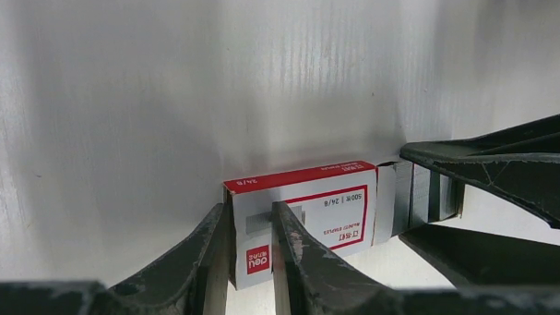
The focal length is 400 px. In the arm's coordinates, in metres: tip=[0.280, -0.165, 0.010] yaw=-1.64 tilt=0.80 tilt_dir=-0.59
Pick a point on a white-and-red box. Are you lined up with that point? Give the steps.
White-and-red box: at (327, 194)
Where the gripper would land if lowered straight down: (249, 209)
Offset right in the picture ~ 0.034 m
Offset up in the picture ~ 0.002 m
Picture right, in the arm's axes = (cos(yaw), sin(yaw)) = (cos(-1.64), sin(-1.64)) = (-0.069, -0.998)
Picture up, in the arm's axes = (-sin(yaw), cos(yaw)) = (0.998, -0.069)
Move = offset right * picture right + offset up * picture up = 0.034 * (-0.069, -0.998) + 0.002 * (0.998, -0.069) = (0.000, -0.034) m
Goal = tip + move = (0.280, -0.165) + (0.000, -0.034) = (0.280, -0.199) m
Length of the move = sqrt(0.000**2 + (-0.034)**2) = 0.034 m
Lined up (within 0.02 m)? 0.034 >= 0.02, so no
